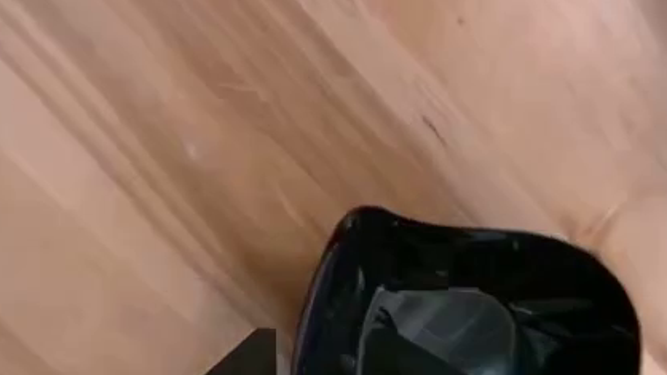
**Checking alignment with the rounded plate at (x=477, y=339): does the arm go left or right?**
right

**Can you tell how far the rounded plate at (x=477, y=339) is from the camera, in m?**
0.132

